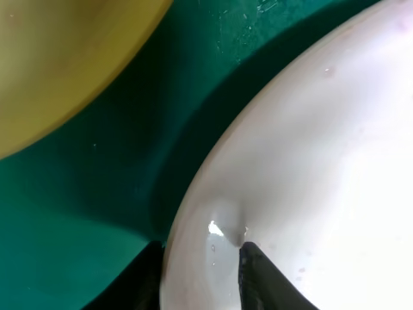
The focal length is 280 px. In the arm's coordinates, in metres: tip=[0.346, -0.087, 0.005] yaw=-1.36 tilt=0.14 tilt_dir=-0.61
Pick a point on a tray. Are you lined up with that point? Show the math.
Tray: pixel (55, 215)
Going straight down, the gripper lands at: (200, 254)
Gap right in the picture: about -0.048 m
Gap up in the picture: about 0.012 m
Picture right, in the arm's axes = (cos(yaw), sin(yaw)) = (cos(-1.36), sin(-1.36)) = (0.209, -0.978)
Picture up, in the arm's axes = (-sin(yaw), cos(yaw)) = (0.978, 0.209)
Move = gap right * picture right + gap up * picture up = -0.048 * (0.209, -0.978) + 0.012 * (0.978, 0.209) = (0.002, 0.049) m
Target = tip + move = (0.346, -0.087) + (0.002, 0.049) = (0.348, -0.038) m
Distance to move = sqrt(0.002^2 + 0.049^2) = 0.049 m
Lined up (within 0.02 m)? 0.049 >= 0.02, so no
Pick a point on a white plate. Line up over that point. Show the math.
White plate: pixel (356, 171)
Going straight down, the gripper lands at: (200, 254)
Gap right in the picture: about 0.053 m
Gap up in the picture: about 0.028 m
Picture right, in the arm's axes = (cos(yaw), sin(yaw)) = (cos(-1.36), sin(-1.36)) = (0.209, -0.978)
Picture up, in the arm's axes = (-sin(yaw), cos(yaw)) = (0.978, 0.209)
Move = gap right * picture right + gap up * picture up = 0.053 * (0.209, -0.978) + 0.028 * (0.978, 0.209) = (0.038, -0.046) m
Target = tip + move = (0.346, -0.087) + (0.038, -0.046) = (0.384, -0.133) m
Distance to move = sqrt(0.038^2 + (-0.046)^2) = 0.060 m
Lined up before the move (within 0.02 m)? 0.060 >= 0.02, so no
